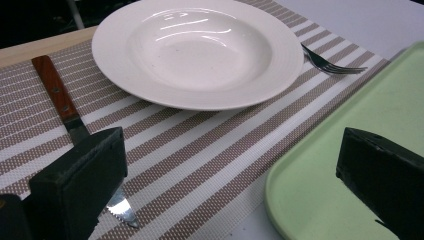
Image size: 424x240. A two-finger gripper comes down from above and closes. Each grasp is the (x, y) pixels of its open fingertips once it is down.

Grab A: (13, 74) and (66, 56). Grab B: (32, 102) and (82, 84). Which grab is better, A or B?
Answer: B

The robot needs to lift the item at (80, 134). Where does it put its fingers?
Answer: [[37, 104], [81, 88]]

